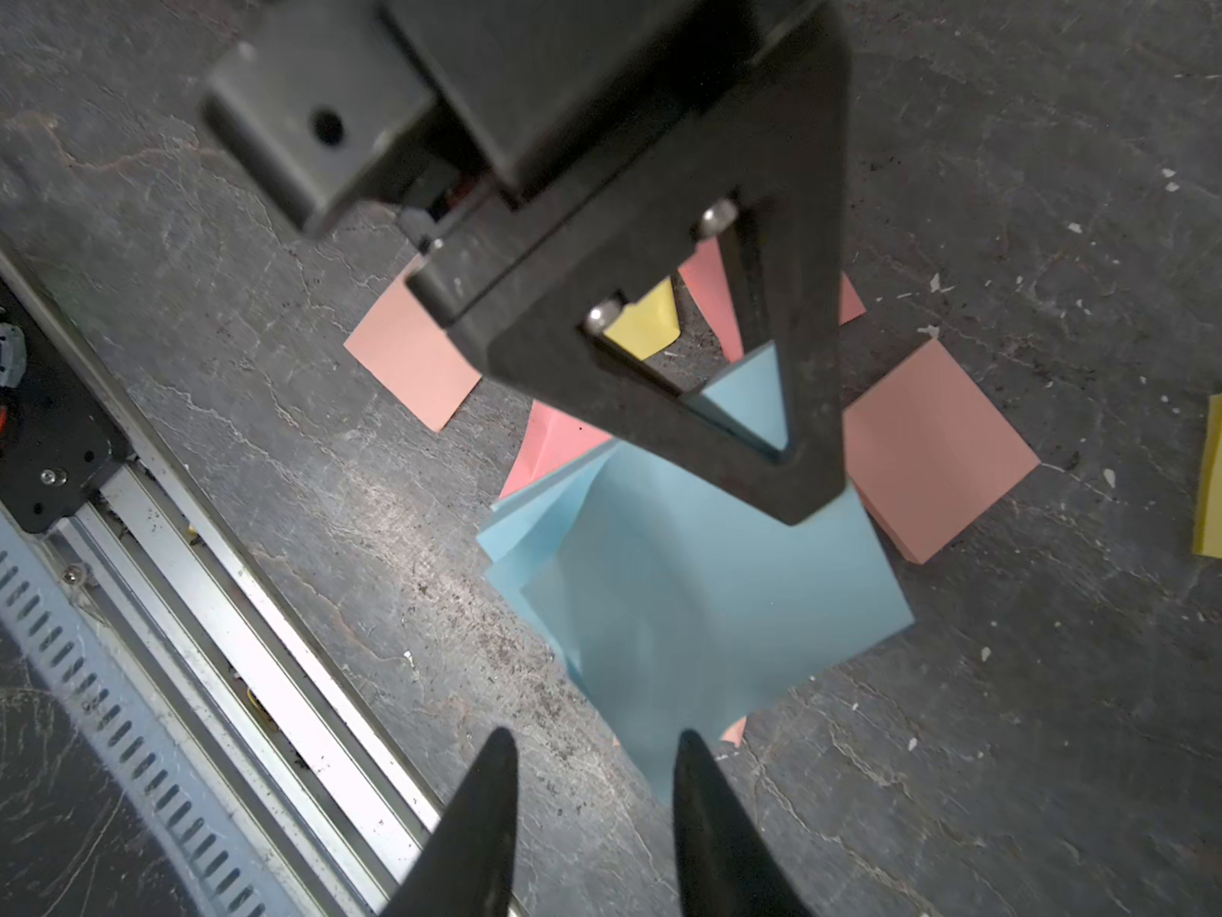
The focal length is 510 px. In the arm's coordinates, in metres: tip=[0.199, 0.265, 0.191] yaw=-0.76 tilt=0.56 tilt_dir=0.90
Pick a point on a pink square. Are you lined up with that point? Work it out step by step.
Pink square: at (941, 456)
Where the gripper would land: (622, 595)
Gap right in the image ≈ 0.164 m
Gap up in the image ≈ 0.071 m
Image right, in the arm's axes = (cos(yaw), sin(yaw)) = (cos(-0.76), sin(-0.76)) = (0.725, -0.689)
Image up, in the arm's axes = (-sin(yaw), cos(yaw)) = (0.689, 0.725)
Move = gap right * image right + gap up * image up = 0.164 * (0.725, -0.689) + 0.071 * (0.689, 0.725) = (0.168, -0.062) m
New position = tip + move = (0.199, 0.265) + (0.168, -0.062) = (0.367, 0.203) m
Length of the move = sqrt(0.168^2 + (-0.062)^2) = 0.179 m
Lined up (within 0.02 m)? 0.179 >= 0.02, so no
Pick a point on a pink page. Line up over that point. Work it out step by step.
Pink page: at (401, 345)
Where the gripper would land: (622, 595)
Gap right in the image ≈ -0.127 m
Gap up in the image ≈ 0.129 m
Image right, in the arm's axes = (cos(yaw), sin(yaw)) = (cos(-0.76), sin(-0.76)) = (0.725, -0.689)
Image up, in the arm's axes = (-sin(yaw), cos(yaw)) = (0.689, 0.725)
Move = gap right * image right + gap up * image up = -0.127 * (0.725, -0.689) + 0.129 * (0.689, 0.725) = (-0.003, 0.181) m
New position = tip + move = (0.199, 0.265) + (-0.003, 0.181) = (0.196, 0.446) m
Length of the move = sqrt((-0.003)^2 + 0.181^2) = 0.181 m
Already lined up (within 0.02 m)? 0.181 >= 0.02, so no
